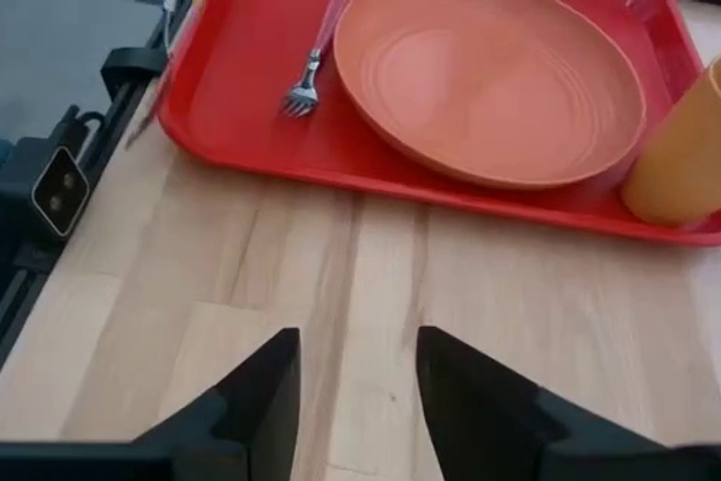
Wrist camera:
<question>How far does the TCP still need to travel forward to reach the level of the plate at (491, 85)? A rough figure will do. Reply in plain English.</question>
<answer>Close to 32 cm.</answer>
<question>Which of the fork and the tray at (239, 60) sits nearer to my fingertips? Reply in plain English.</question>
<answer>The answer is the fork.</answer>
<question>If I want the fingers aimed exactly at the plate, how do I shift them without going forward? A rough figure will do. Reply in plain English.</question>
<answer>It needs 14 cm right and 6 cm up.</answer>
<question>Ignoring left-right and up-down, how far ahead of the fingers along the approach axis is the cup? A rough figure will do. Reply in plain English.</question>
<answer>About 19 cm along the axis.</answer>
<question>Relative to where the hand is now, is the cup left or right? Reply in plain English.</question>
<answer>The cup? right.</answer>
